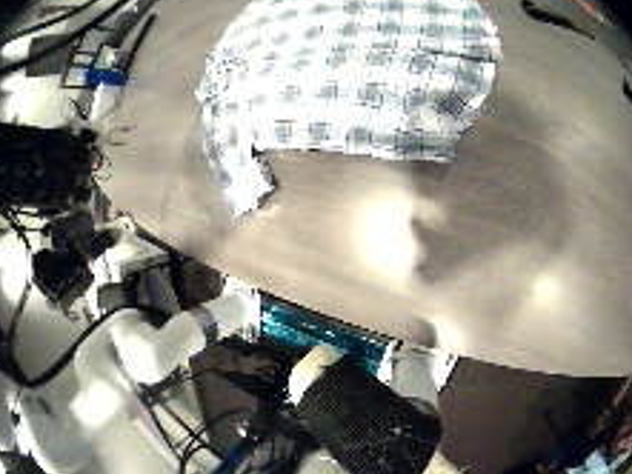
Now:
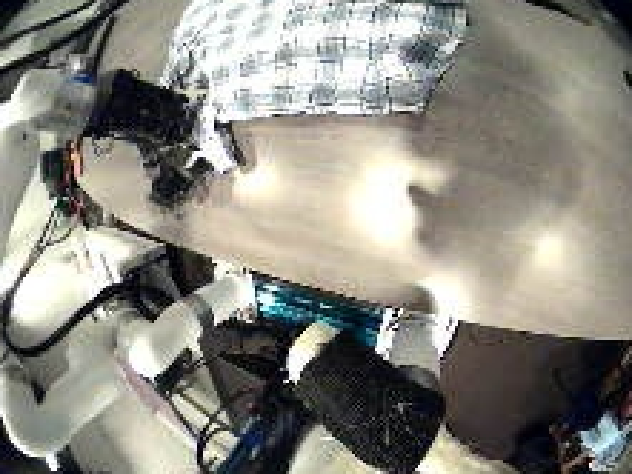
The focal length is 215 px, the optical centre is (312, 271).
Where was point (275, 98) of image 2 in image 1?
[313, 133]
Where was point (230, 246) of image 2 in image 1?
[252, 269]
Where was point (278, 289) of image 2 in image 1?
[284, 312]
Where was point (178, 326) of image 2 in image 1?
[183, 338]
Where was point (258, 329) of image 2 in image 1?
[258, 349]
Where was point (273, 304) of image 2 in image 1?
[276, 325]
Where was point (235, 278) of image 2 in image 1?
[243, 296]
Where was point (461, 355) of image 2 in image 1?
[459, 389]
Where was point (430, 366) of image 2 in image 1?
[429, 397]
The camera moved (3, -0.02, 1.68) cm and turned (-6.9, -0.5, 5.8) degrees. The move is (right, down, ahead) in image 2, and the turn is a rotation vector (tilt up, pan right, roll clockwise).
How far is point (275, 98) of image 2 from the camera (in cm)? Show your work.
In image 1: (313, 133)
Lens distortion: too large to triangulate
Depth by eye ≈ 23.5 cm
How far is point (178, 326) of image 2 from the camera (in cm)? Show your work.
In image 1: (183, 338)
Lens distortion: too large to triangulate
Depth by eye ≈ 37.6 cm
